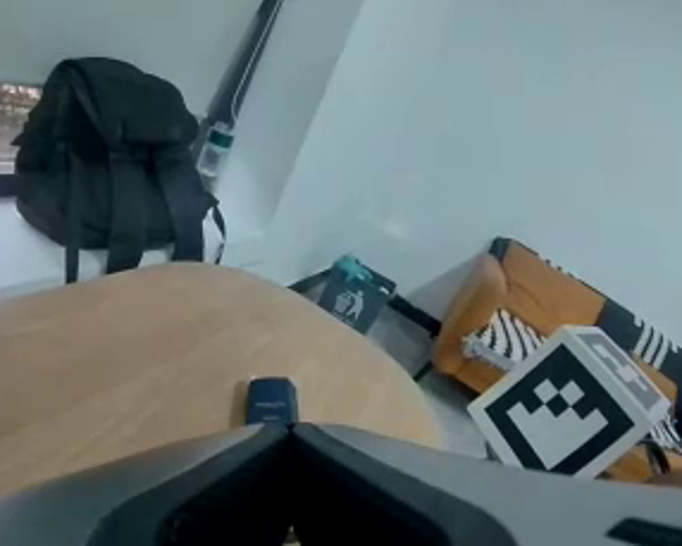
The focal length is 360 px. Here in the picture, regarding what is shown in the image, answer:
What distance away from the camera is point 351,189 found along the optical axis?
1.497m

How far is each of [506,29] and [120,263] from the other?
195.0 cm

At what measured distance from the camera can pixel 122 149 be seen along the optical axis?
522 mm

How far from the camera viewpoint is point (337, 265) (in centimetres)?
137.5

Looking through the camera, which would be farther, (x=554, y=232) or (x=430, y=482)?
(x=554, y=232)

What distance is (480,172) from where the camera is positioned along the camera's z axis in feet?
5.632

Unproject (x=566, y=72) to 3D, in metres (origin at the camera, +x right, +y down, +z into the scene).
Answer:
(1.111, -0.934, 1.476)

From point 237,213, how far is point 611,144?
1721 mm

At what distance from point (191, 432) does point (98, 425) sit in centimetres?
8.3

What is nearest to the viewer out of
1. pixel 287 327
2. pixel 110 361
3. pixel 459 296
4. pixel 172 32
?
pixel 110 361

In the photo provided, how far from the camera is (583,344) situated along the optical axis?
160 millimetres

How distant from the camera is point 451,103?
5.522 feet

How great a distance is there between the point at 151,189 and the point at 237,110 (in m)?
0.503

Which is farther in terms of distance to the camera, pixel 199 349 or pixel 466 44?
pixel 466 44

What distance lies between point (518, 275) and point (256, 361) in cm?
144.4

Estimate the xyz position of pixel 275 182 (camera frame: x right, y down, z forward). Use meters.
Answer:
(-0.182, -0.256, 0.978)

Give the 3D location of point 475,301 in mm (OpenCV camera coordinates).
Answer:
(472, 102, 1245)

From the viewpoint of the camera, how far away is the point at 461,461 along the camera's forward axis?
8.4cm

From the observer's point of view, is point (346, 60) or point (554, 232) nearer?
point (346, 60)

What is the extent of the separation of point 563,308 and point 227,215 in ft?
4.694

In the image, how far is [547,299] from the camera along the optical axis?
1498 millimetres

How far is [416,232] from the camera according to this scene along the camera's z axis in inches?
74.08

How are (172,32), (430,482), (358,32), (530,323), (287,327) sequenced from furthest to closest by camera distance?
(530,323)
(358,32)
(172,32)
(287,327)
(430,482)
